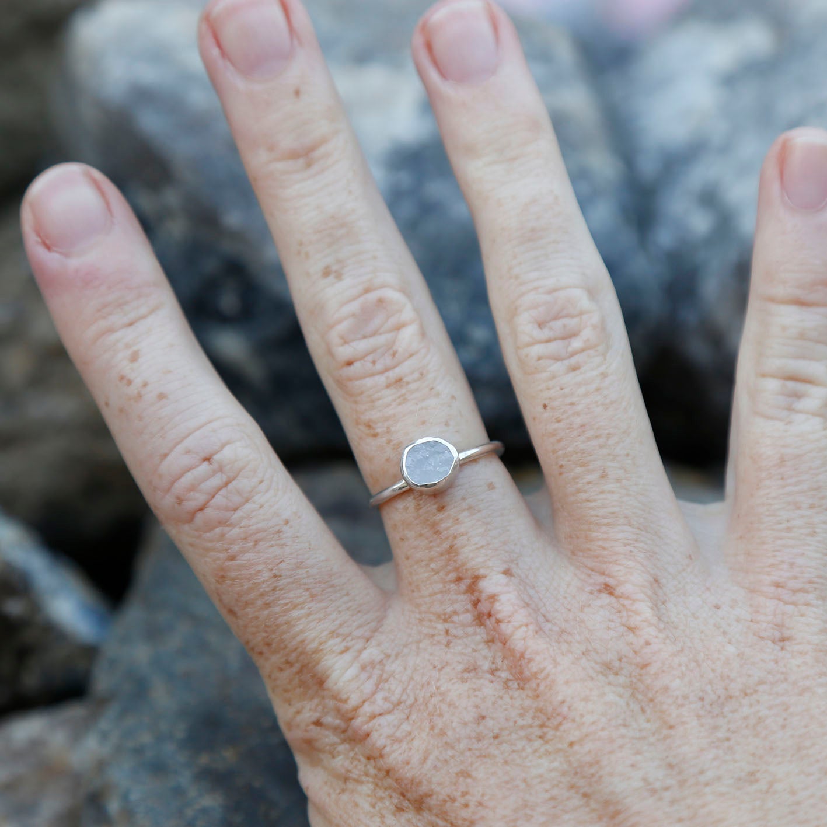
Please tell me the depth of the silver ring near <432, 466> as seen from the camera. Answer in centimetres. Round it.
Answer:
16 cm
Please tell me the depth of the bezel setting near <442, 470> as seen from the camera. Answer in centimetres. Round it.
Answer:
16 cm
